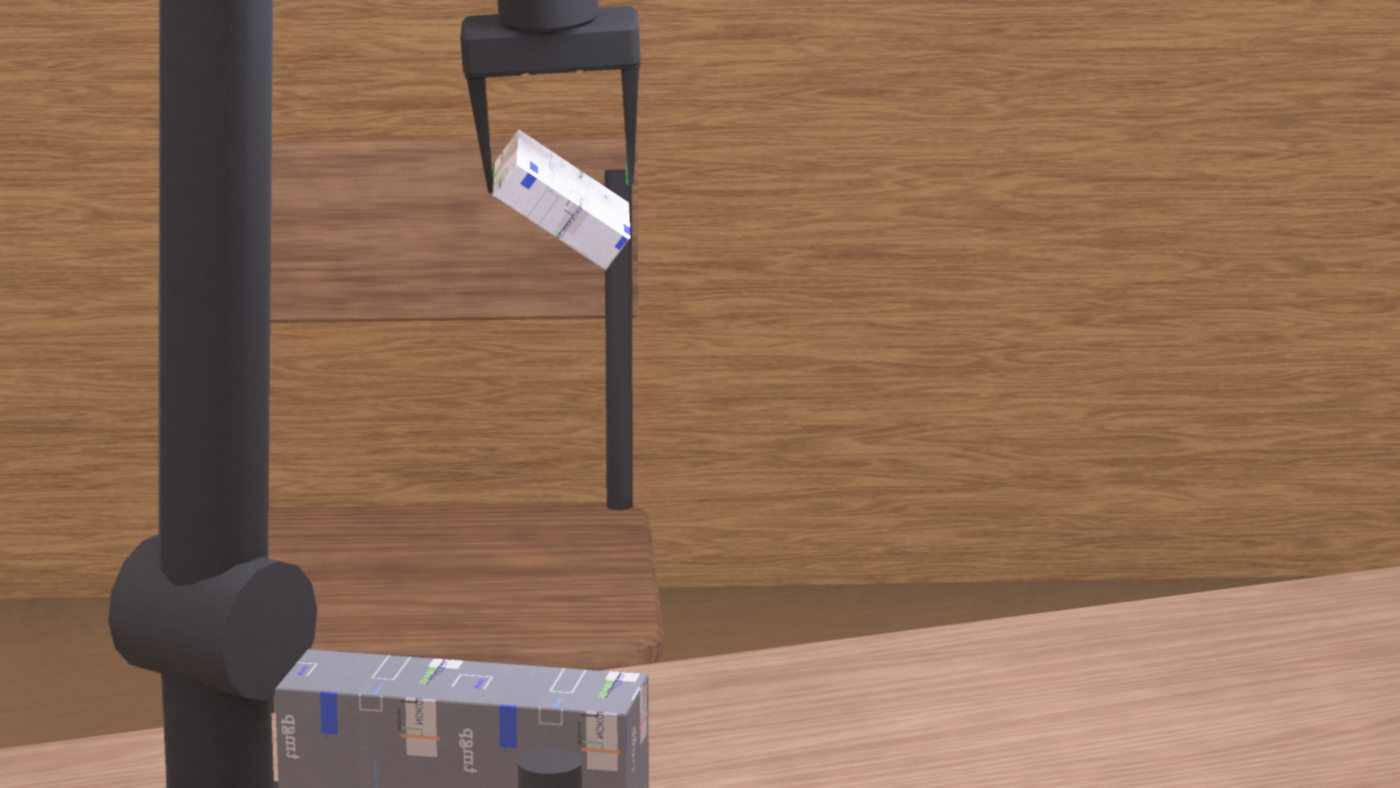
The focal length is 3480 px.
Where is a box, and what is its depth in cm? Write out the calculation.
Location: (561, 200)
Opposite edges: (498, 157), (626, 242)
Span in the image = √((626 − 498)² + (242 − 157)²) = 154 px
Physical span ≈ 10.1 cm
Depth = focal length × physical span / span in the image = 3480 × 10.1 / 154 = 228.2 cm
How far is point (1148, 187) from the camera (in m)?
4.593
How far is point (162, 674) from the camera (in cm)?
201.7
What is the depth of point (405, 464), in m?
4.649
